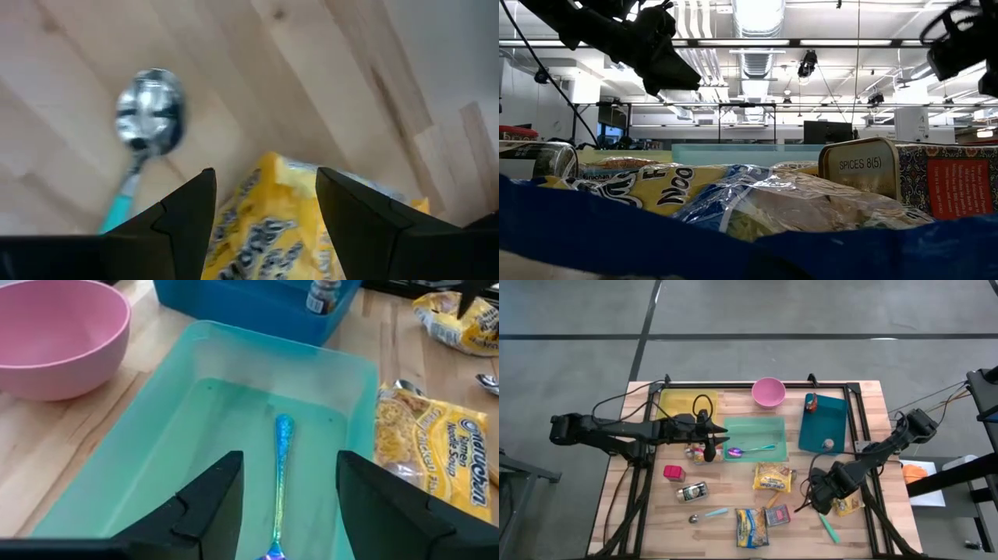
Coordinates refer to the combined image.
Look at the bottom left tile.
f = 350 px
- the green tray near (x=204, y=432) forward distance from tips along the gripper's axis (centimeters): 21
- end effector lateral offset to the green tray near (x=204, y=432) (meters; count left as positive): +0.07
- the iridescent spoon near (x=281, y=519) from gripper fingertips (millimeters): 187
